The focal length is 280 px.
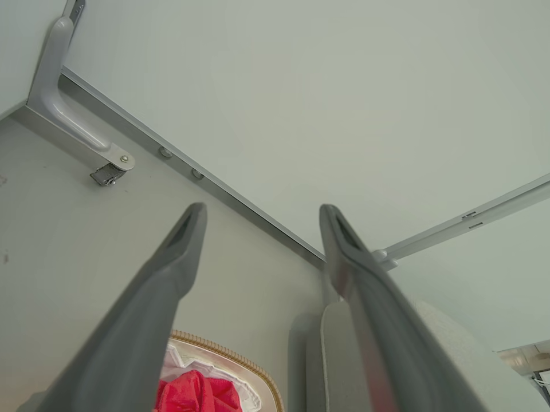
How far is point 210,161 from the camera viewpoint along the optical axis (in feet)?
2.227

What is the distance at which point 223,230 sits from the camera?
2.472ft

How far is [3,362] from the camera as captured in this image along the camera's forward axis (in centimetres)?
33.2

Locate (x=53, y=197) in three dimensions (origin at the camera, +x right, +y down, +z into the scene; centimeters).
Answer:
(-40.5, -1.5, 47.5)

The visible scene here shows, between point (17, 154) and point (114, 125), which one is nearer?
point (17, 154)

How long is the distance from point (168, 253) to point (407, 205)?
30.29 inches

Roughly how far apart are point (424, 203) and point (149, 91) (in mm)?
713

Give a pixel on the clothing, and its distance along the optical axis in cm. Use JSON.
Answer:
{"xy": [197, 395], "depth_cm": 37.3}

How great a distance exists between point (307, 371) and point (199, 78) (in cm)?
68.6

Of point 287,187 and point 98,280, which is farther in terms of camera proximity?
point 287,187

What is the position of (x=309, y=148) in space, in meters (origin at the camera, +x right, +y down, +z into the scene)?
(0.079, -0.132, 0.641)

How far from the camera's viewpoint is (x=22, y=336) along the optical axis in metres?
0.359

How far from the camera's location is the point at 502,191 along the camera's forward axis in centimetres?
71.0

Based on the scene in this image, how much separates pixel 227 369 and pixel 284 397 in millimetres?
275

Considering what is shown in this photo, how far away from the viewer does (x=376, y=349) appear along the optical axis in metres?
0.066

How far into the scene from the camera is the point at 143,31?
47.5 centimetres

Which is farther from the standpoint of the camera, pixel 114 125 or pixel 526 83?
pixel 114 125

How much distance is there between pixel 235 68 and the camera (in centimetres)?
52.1
